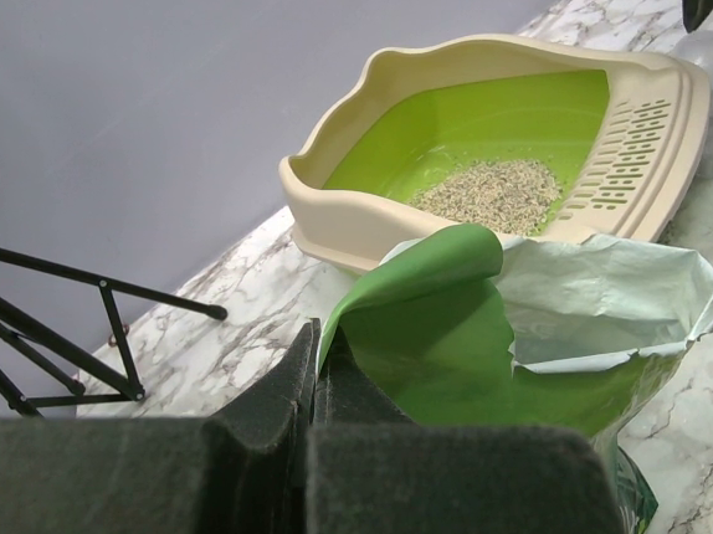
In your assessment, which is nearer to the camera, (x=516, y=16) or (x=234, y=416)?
(x=234, y=416)

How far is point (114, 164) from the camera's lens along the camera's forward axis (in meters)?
0.640

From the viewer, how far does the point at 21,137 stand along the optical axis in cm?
58.2

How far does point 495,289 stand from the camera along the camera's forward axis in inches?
5.79

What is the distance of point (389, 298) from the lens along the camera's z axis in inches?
4.68

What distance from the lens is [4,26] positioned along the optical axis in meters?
0.524

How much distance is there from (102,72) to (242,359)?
388 millimetres

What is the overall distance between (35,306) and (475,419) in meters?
0.735

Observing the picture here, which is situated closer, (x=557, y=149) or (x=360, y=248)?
(x=360, y=248)

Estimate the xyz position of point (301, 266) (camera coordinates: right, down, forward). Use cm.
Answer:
(-7.2, -0.1, 63.4)

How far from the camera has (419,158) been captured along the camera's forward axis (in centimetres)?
64.0

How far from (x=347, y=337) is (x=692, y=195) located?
1.394 ft

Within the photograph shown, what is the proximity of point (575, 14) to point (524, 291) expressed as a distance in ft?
2.209

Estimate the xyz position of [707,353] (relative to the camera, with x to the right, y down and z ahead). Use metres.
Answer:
(0.244, 0.060, 0.340)

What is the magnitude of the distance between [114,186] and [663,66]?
63.5cm

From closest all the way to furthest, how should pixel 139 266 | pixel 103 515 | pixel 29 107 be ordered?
pixel 103 515 → pixel 29 107 → pixel 139 266

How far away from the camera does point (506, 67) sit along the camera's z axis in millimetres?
509

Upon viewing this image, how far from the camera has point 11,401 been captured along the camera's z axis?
0.441 meters

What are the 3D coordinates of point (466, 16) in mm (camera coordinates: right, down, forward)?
(164, -374, 732)

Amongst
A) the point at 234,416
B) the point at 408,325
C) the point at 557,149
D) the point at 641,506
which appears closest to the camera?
the point at 234,416

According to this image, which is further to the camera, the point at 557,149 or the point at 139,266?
the point at 139,266

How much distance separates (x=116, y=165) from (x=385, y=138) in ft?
1.182

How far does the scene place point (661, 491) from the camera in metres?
0.301
